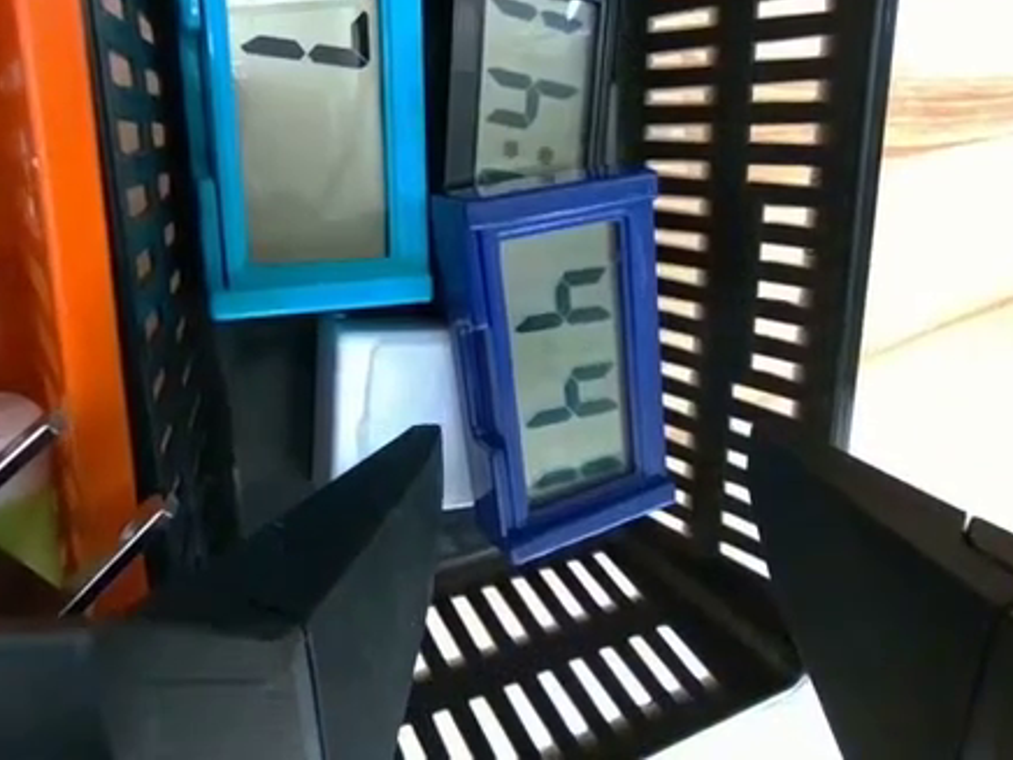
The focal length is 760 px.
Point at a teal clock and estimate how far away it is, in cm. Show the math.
Location: (307, 115)
Opposite edges: (184, 122), (423, 116)
Span in pixels = √((423 − 184)² + (122 − 116)²) = 239 px
Real span ≈ 3.5 cm
Depth = focal length × real span / span in pixels = 760 × 3.5 / 239 = 11.1 cm
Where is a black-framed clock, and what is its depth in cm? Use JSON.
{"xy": [526, 66], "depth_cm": 13.4}
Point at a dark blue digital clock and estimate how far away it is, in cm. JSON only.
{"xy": [551, 361], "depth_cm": 13.0}
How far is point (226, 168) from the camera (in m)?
0.110
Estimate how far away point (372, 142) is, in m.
0.119
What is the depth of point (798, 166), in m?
0.128
